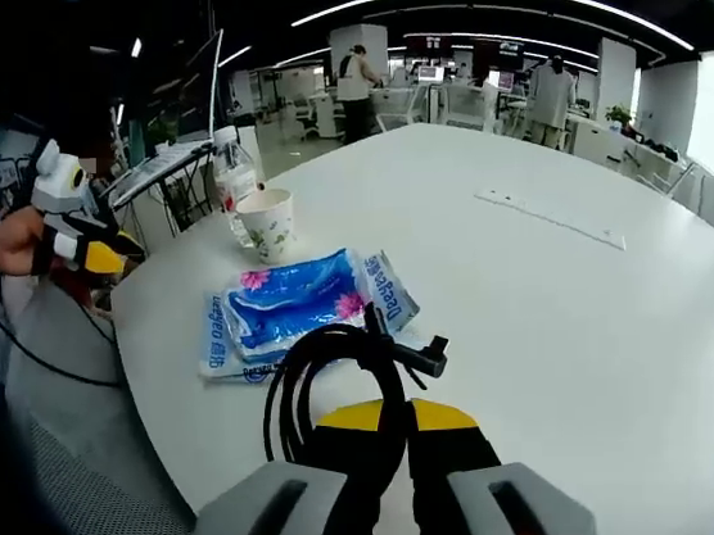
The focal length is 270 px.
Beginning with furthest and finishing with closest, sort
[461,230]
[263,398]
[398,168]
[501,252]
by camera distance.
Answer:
[398,168] > [461,230] > [501,252] > [263,398]

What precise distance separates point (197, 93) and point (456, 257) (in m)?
0.63

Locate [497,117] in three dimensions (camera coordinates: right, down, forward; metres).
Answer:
(1.427, -1.608, 2.256)

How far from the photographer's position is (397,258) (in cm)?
32.6

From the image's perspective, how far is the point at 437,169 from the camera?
546 mm

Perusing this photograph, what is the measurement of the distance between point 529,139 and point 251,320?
3.06m

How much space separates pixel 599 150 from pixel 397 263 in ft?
10.33

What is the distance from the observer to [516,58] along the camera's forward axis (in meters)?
1.93

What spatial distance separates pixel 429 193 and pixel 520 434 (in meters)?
0.41

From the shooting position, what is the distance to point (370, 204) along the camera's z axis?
444mm

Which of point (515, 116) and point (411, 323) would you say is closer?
point (411, 323)

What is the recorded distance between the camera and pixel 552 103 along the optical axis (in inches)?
65.25

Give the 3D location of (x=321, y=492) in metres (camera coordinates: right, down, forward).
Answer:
(-0.010, 0.052, 0.047)

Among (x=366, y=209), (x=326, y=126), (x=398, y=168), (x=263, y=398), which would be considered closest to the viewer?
(x=263, y=398)

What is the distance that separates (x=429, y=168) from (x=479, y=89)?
2204 mm

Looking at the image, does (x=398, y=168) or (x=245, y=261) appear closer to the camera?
(x=245, y=261)

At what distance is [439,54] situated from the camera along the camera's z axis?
2.50 metres

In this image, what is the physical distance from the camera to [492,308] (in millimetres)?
245

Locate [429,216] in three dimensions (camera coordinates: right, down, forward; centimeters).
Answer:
(10.8, -7.8, 39.3)

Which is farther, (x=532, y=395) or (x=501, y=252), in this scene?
(x=501, y=252)

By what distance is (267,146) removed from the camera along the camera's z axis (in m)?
3.85

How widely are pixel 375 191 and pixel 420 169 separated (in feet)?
0.47

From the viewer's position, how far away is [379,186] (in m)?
0.50
